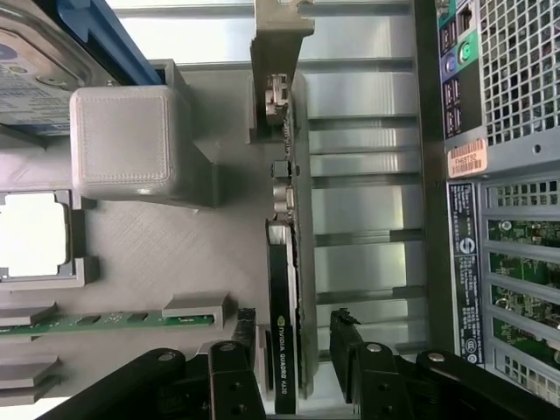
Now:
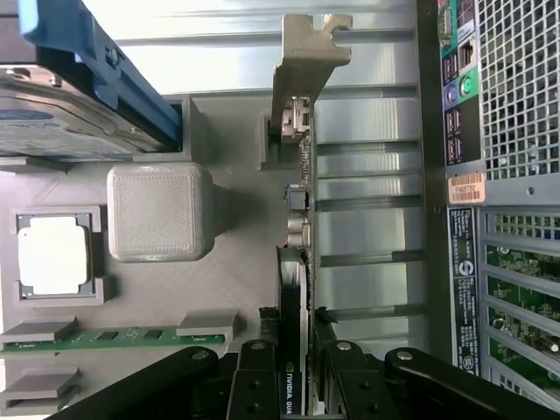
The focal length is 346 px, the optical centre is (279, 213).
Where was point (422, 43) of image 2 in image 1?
[418, 14]
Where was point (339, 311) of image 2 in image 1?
[336, 295]
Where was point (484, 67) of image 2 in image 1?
[484, 29]
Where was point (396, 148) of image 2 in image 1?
[393, 123]
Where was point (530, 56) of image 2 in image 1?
[534, 7]
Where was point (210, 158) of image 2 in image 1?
[196, 131]
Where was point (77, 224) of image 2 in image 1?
[56, 201]
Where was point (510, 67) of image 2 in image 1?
[512, 23]
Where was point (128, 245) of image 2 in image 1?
[92, 174]
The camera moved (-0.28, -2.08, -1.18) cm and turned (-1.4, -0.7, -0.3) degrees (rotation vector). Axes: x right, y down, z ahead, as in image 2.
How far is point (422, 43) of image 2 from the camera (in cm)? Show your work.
Same point in image 1: (418, 14)
Lens distortion: small
With the camera's turn undone = (418, 14) rotated by (1.4, 0.7, 0.3) degrees = (426, 2)
Parallax in y = 2 - 43 = -41 px
Pixels from centre = 2 - 213 = -211 px
Depth = (focal length * move down - pixels from centre * move ahead) / parallax = (346 * (-2.08) - (-211) * (-1.18)) / (-41) = (-719.68 - 248.98) / (-41) = -968.66 / (-41) = 23.6 cm
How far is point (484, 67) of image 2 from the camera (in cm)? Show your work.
Same point in image 1: (484, 29)
Lens distortion: small
With the camera's turn undone = (484, 29) rotated by (1.4, 0.7, 0.3) degrees = (494, 18)
Parallax in y = 18 - 67 = -49 px
Pixels from centre = 18 - 213 = -195 px
Depth = (focal length * move down - pixels from centre * move ahead) / parallax = (346 * (-2.08) - (-195) * (-1.18)) / (-49) = (-719.68 - 230.1) / (-49) = -949.78 / (-49) = 19.4 cm
